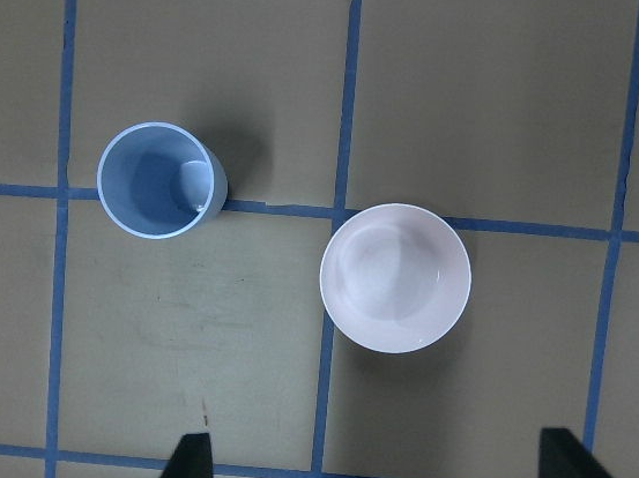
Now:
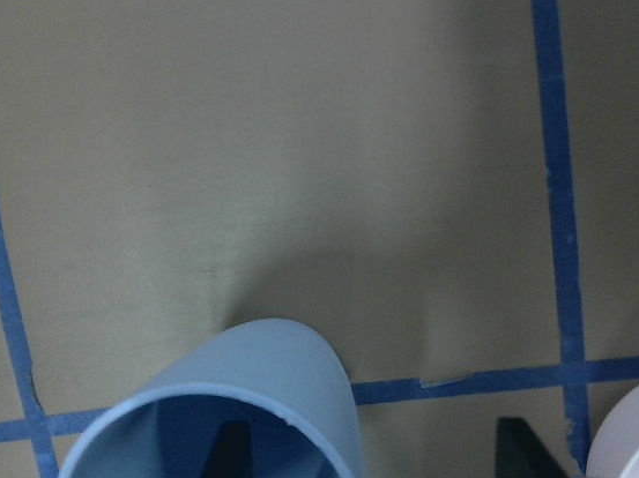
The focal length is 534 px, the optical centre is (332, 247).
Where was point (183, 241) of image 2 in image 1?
[163, 110]
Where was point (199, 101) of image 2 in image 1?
[187, 44]
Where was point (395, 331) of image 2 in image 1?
[258, 176]
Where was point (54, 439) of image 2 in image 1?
[70, 201]
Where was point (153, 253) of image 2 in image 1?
[147, 113]
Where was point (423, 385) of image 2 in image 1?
[267, 205]
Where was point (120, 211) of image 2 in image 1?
[136, 89]
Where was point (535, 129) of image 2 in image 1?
[339, 93]
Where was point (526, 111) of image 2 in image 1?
[336, 84]
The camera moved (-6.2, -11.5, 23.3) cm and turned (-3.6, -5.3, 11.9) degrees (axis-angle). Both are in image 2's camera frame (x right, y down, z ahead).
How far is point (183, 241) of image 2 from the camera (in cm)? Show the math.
Same point in image 1: (163, 110)
Lens distortion: small
Without the rotation = (163, 110) rotated by (3.6, 5.3, -11.9) degrees = (186, 111)
Disparity in y = 111 - 241 = -130 px
Pixels from centre = 111 - 247 = -136 px
Depth = (focal length · move down - pixels from centre · move ahead) / disparity = (534 · (-11.5) - (-136) · 23.3) / (-130) = (-6141 - (-3168.8)) / (-130) = -2972.2 / (-130) = 22.9 cm
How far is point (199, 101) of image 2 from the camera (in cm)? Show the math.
Same point in image 1: (187, 44)
Lens distortion: small
Without the rotation = (187, 44) rotated by (3.6, 5.3, -11.9) degrees = (194, 40)
Disparity in y = 40 - 101 = -61 px
Pixels from centre = 40 - 247 = -207 px
Depth = (focal length · move down - pixels from centre · move ahead) / disparity = (534 · (-11.5) - (-207) · 23.3) / (-61) = (-6141 - (-4823.1)) / (-61) = -1317.9 / (-61) = 21.6 cm
